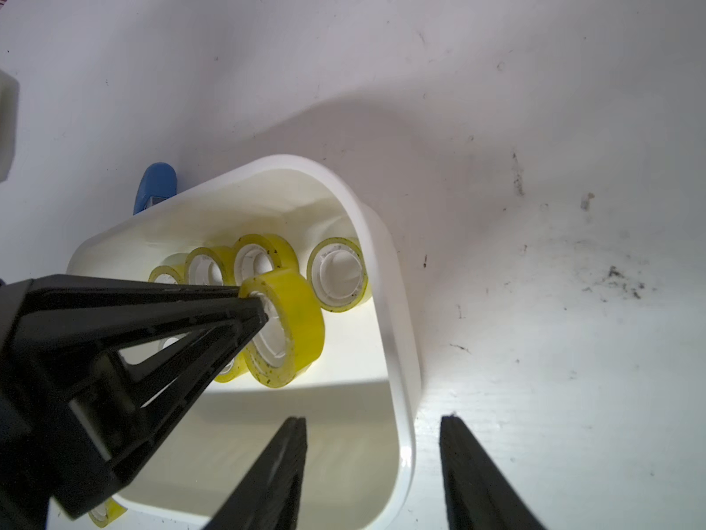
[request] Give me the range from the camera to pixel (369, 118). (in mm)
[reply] 184 millimetres
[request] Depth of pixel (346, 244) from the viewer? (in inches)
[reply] 7 inches
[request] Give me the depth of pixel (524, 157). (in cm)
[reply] 15 centimetres
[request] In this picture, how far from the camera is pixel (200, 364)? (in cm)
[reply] 13 centimetres
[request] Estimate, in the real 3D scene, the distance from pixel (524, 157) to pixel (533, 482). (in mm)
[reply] 160 millimetres
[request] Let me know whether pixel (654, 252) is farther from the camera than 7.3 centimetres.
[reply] Yes
